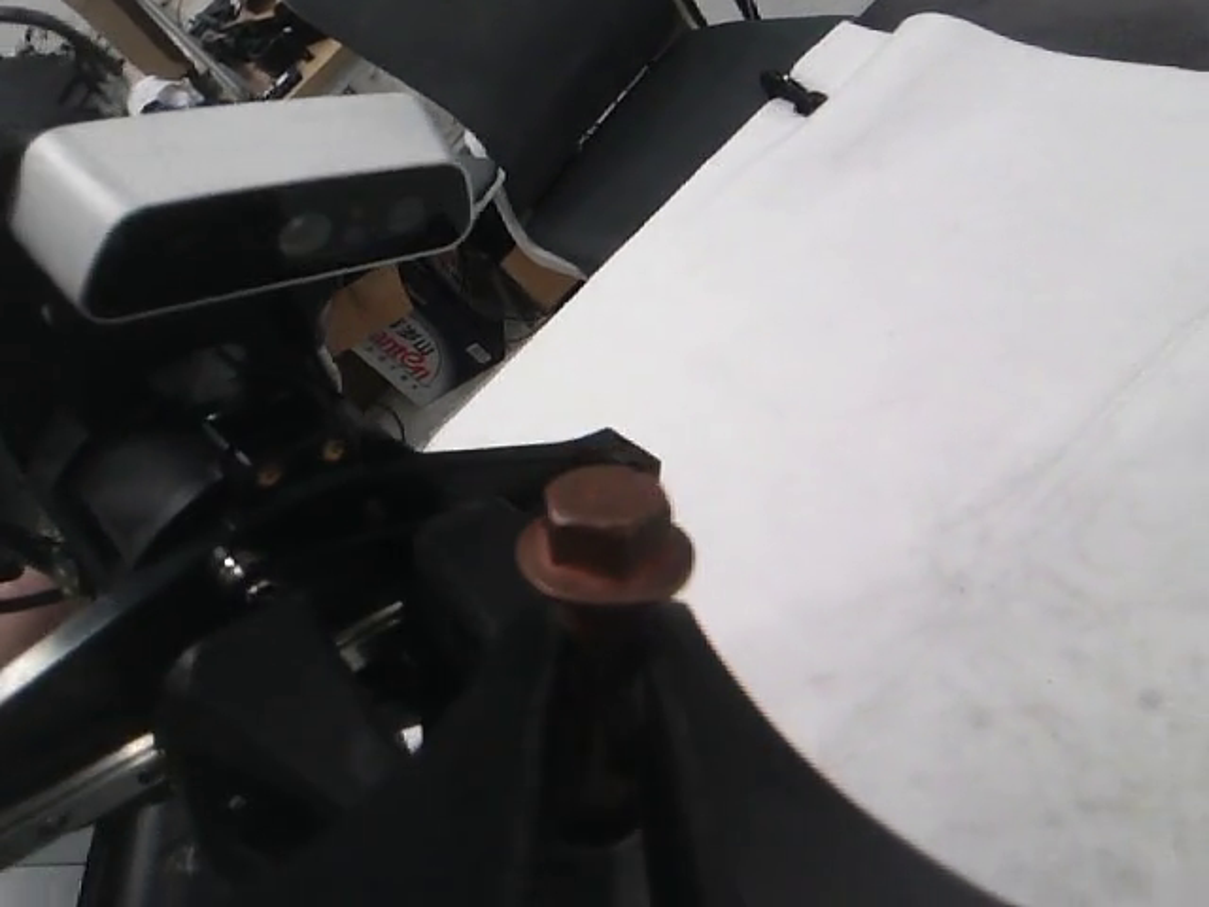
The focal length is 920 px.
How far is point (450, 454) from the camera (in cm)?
19.0
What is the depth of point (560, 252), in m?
1.47
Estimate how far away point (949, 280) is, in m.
0.53
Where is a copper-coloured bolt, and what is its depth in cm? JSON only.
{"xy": [607, 547], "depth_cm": 10.0}
